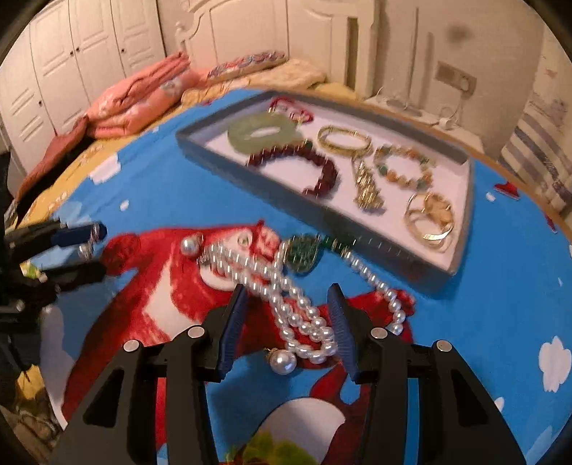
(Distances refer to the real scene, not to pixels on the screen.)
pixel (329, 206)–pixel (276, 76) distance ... 86.9 centimetres
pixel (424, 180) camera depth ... 17.7 centimetres
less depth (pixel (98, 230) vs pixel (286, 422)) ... pixel (286, 422)
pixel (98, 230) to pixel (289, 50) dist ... 119.8 centimetres
